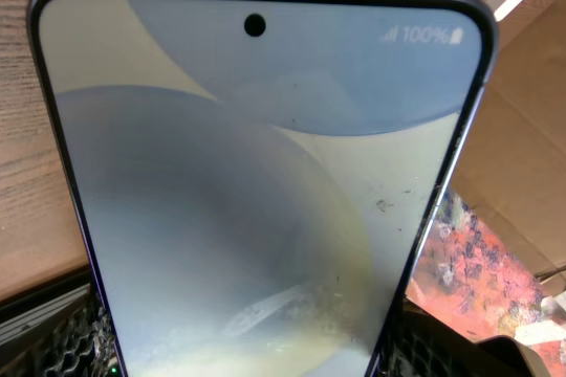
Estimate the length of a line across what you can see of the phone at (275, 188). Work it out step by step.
Actual size ≈ 7.3 cm
Edge pixels: (70, 188), (443, 188)
Size in the image = 443 - 70 = 373 px
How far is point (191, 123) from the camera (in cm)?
6.0
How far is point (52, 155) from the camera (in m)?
0.188
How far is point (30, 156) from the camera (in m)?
0.180
